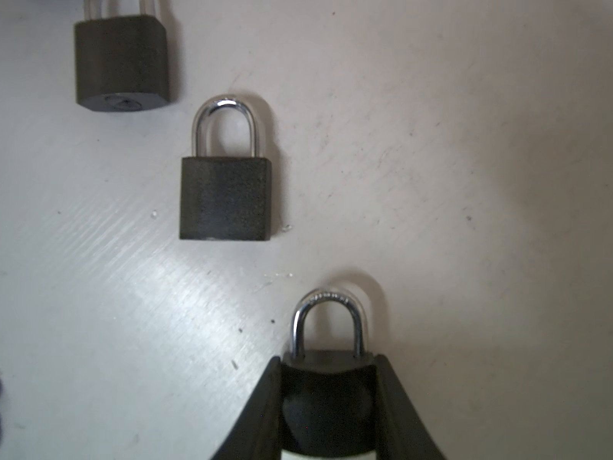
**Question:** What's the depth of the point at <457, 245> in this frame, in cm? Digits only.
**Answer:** 9.4

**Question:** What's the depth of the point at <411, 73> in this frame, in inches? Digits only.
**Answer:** 3.8

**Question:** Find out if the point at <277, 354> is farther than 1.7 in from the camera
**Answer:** Yes.

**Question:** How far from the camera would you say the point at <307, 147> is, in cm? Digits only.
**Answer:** 10.0

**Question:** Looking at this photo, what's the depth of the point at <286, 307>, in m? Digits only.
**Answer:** 0.103

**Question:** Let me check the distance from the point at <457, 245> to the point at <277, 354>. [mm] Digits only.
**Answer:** 80

